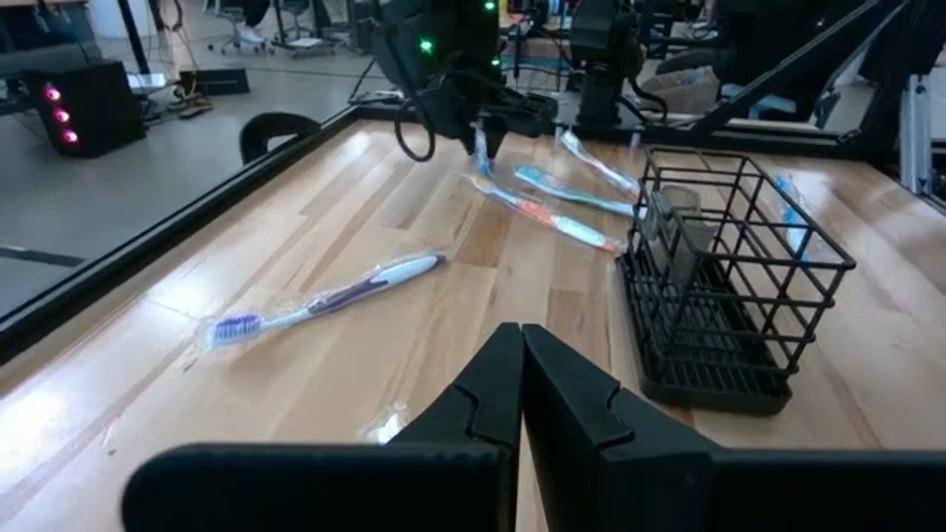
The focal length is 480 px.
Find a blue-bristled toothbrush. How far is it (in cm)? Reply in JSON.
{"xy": [234, 330], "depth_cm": 30.3}
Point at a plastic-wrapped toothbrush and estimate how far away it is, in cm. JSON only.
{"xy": [625, 183], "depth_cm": 54.0}
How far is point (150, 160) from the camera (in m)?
2.919
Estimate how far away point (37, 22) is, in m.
2.881
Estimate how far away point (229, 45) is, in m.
4.863
